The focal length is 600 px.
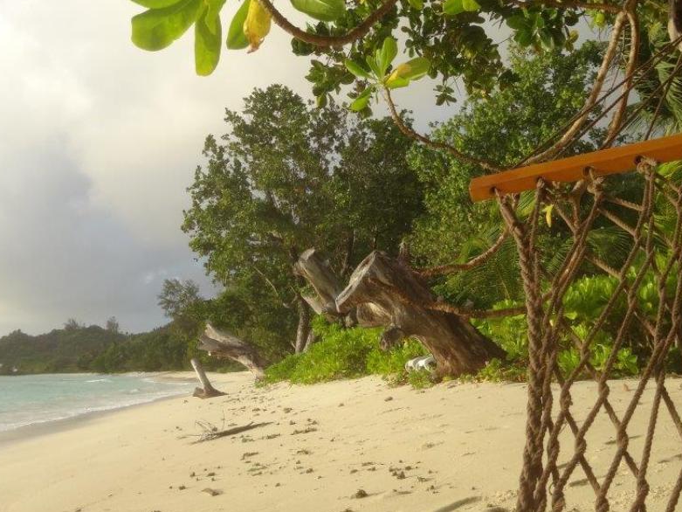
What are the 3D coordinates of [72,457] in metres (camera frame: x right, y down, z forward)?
(-2.95, 2.22, 6.44)

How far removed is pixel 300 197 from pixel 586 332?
14.2m

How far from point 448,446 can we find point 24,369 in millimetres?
75018

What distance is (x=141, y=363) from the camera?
2098 inches

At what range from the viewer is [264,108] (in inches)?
805

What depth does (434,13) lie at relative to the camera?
323 cm

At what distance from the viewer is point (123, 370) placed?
57162 millimetres

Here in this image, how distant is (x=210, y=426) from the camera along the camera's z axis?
6633 mm

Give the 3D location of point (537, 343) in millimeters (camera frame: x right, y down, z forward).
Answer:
(345, 155, 1073)

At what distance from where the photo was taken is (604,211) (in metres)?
1.43

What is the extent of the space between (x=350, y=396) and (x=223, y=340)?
11214 mm

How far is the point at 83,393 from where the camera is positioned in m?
23.7

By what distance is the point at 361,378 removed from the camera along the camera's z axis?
961cm

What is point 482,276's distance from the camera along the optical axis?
8.57m

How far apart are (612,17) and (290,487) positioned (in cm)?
335

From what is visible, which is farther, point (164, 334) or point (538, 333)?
point (164, 334)

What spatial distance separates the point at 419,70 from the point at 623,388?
384 centimetres

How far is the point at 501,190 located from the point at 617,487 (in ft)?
6.00

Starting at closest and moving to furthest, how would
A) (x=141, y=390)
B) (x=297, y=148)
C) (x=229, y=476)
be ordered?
1. (x=229, y=476)
2. (x=297, y=148)
3. (x=141, y=390)

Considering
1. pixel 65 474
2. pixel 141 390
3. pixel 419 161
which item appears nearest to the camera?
pixel 65 474

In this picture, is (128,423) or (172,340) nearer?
(128,423)

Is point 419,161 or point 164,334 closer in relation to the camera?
point 419,161

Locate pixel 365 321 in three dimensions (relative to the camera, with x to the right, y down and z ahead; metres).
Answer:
(0.29, 0.79, 7.19)
